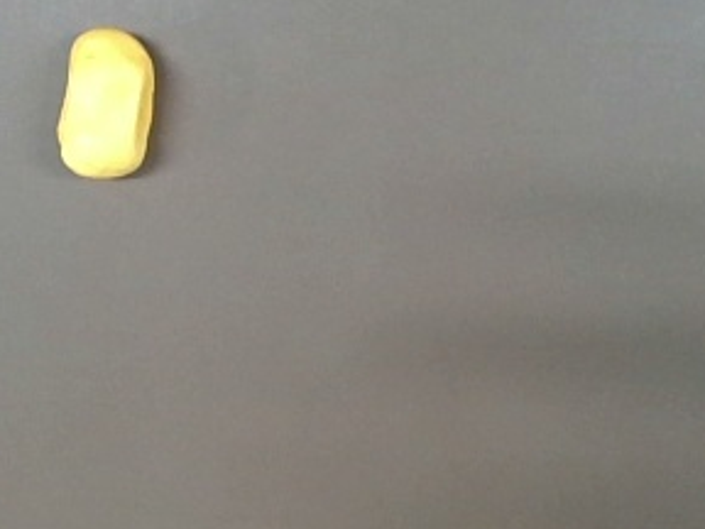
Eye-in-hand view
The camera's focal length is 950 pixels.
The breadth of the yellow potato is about 52 mm.
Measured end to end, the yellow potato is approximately 91 mm.
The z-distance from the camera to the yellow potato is 576 mm.
